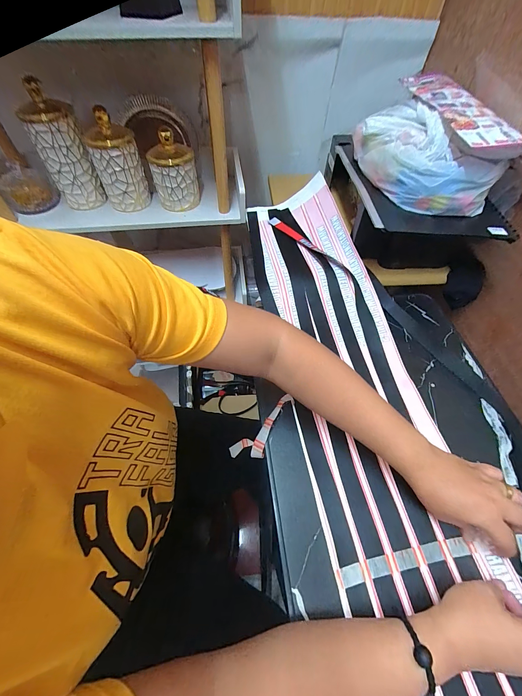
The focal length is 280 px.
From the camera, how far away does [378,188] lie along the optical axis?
52.9 cm

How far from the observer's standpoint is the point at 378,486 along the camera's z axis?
14.93 inches

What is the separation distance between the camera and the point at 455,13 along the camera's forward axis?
0.677m

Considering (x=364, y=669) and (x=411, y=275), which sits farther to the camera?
(x=411, y=275)

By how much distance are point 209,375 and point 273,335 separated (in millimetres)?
837

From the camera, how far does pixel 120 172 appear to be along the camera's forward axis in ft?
2.193

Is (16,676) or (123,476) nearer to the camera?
(16,676)

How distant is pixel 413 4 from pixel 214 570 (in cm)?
140.9

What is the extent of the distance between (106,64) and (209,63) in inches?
15.79

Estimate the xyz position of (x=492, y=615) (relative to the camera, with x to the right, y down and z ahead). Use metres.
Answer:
(0.215, 0.248, 0.264)

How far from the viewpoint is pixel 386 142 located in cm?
51.8

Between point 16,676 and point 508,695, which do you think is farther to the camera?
point 508,695

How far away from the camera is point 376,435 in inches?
12.86

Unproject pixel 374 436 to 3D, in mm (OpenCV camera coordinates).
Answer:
(131, 102, 329)

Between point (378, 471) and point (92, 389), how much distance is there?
0.361 meters

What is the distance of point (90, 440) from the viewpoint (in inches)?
9.11

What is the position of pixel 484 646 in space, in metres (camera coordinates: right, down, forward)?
(0.198, 0.264, 0.252)

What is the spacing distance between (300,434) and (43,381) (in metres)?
0.327

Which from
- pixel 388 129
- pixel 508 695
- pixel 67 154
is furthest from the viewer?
pixel 67 154

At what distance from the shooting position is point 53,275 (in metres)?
0.189

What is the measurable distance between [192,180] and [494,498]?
81.9 centimetres

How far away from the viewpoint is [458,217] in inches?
19.56

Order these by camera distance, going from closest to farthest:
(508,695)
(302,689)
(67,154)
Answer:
(302,689)
(508,695)
(67,154)
